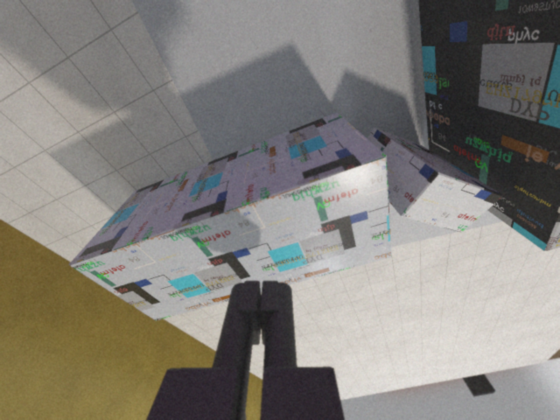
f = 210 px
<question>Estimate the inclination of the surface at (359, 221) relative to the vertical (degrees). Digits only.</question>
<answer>90</answer>
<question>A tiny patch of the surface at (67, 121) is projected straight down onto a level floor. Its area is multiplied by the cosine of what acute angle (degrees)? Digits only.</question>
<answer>0</answer>
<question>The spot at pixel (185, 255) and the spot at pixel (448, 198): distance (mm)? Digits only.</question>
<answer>164</answer>
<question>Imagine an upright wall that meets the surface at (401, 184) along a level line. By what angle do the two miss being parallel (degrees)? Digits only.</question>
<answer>0</answer>
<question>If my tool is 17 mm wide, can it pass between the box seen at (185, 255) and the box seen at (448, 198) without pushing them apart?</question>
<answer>no</answer>
